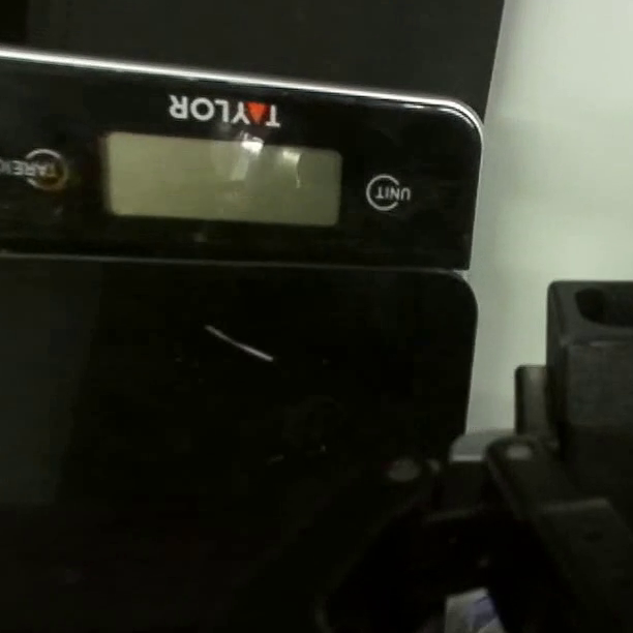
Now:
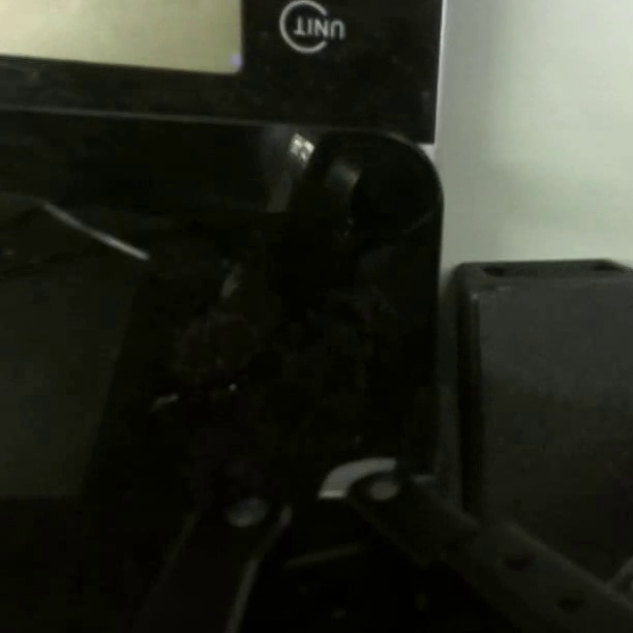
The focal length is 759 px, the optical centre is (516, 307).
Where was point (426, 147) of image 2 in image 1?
[463, 273]
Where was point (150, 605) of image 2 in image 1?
on the gripper
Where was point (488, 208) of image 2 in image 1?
[500, 292]
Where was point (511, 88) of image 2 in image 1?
[518, 204]
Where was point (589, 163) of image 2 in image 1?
[575, 257]
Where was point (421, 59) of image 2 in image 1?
[463, 206]
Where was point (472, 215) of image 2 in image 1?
[488, 298]
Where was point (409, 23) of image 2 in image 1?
[455, 182]
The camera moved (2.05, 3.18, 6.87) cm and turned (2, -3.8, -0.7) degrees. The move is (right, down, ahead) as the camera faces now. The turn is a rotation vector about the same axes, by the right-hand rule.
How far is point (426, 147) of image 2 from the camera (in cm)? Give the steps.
In image 1: (463, 273)
Lens distortion: small
Corrected for the turn = (463, 273) rotated by (-2, 3.8, 0.7) degrees = (514, 299)
Disparity in y = 299 − 147 = 152 px
Pixels from centre = 299 − 307 = -8 px
Depth = (focal length × move down − pixels from centre × move ahead) / disparity = (759 × 3.18 − (-8) × 6.87) / 152 = (2413.62 − (-54.96)) / 152 = 2468.58 / 152 = 16.2 cm
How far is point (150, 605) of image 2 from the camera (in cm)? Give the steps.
In image 1: it moves with the camera, so can't triangulate
Depth ≈ 8.9 cm
